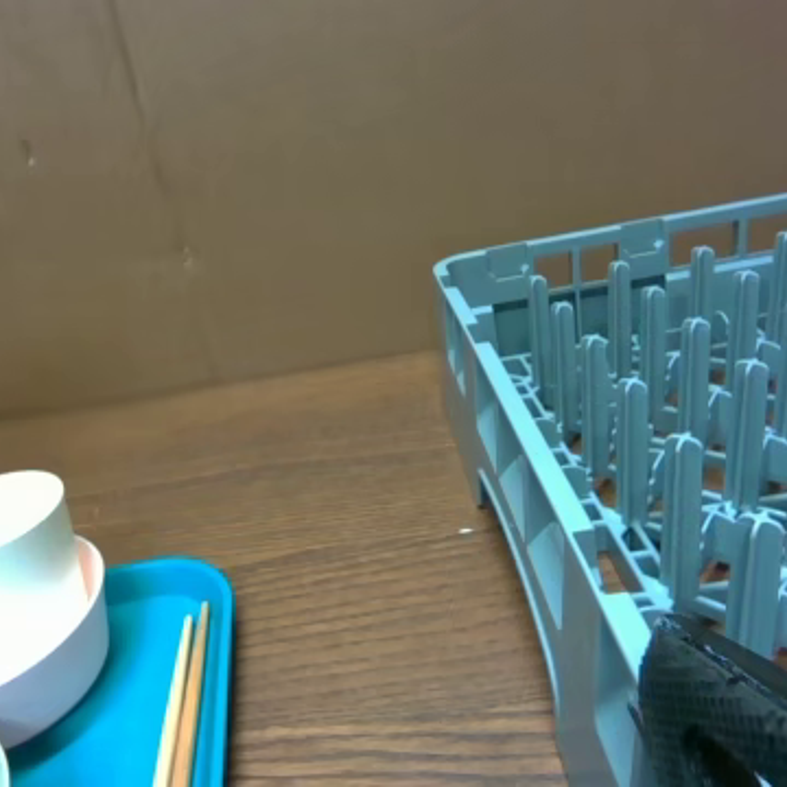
**Do you know how far the fingertips are from the grey dish rack at (744, 438)? Report lengths in meters.**
0.313 metres

**Should you shift left or right to be lined up with the chopsticks at (182, 700)?**
left

**The chopsticks at (182, 700): how far in front of the fingers, along the direction the hand points? Report lengths in meters.**
0.149 metres

